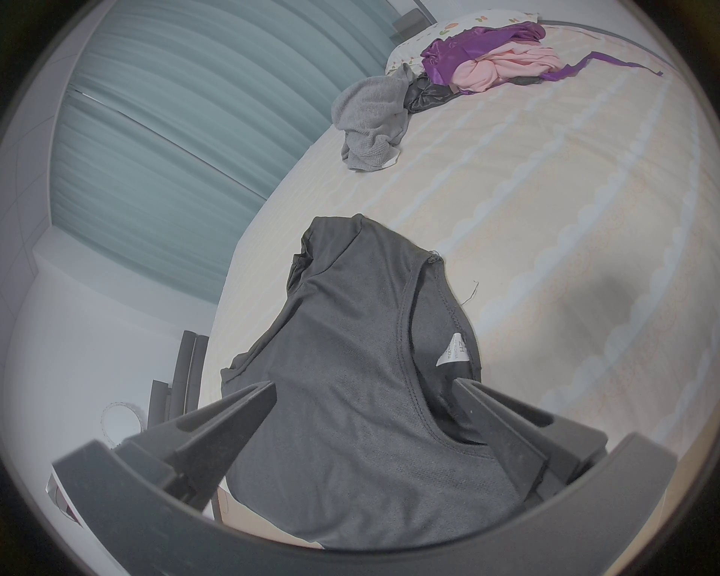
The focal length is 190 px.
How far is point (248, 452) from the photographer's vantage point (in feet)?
0.832

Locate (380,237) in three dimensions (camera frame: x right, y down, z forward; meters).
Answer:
(0.025, -0.059, 0.224)

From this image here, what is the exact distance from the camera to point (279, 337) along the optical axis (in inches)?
11.99

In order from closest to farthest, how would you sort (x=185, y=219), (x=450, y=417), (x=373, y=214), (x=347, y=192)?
(x=450, y=417)
(x=373, y=214)
(x=347, y=192)
(x=185, y=219)

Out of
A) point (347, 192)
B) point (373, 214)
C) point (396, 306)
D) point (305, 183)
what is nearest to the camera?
point (396, 306)

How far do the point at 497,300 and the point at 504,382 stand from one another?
0.195ft

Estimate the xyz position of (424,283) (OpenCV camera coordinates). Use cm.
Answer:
(5.9, -0.4, 17.0)

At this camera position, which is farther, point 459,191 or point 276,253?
point 276,253

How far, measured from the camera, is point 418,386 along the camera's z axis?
0.138 meters

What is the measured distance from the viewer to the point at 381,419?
0.472 feet

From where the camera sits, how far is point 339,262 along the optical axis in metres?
0.258

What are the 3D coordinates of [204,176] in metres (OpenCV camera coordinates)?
(-1.205, -0.864, 1.137)

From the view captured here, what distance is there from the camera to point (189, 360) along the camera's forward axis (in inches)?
61.94

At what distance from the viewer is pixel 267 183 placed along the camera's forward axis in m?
1.336

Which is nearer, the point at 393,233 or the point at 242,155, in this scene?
the point at 393,233

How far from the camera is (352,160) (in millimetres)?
324

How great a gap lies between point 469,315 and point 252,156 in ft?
5.437

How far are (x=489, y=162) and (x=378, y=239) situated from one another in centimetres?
15.7

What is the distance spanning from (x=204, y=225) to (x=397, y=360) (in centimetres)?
203.7

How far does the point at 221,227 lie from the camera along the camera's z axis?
1.514m

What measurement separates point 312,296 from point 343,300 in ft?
0.224

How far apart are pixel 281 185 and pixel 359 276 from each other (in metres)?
1.090

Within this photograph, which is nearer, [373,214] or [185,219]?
[373,214]
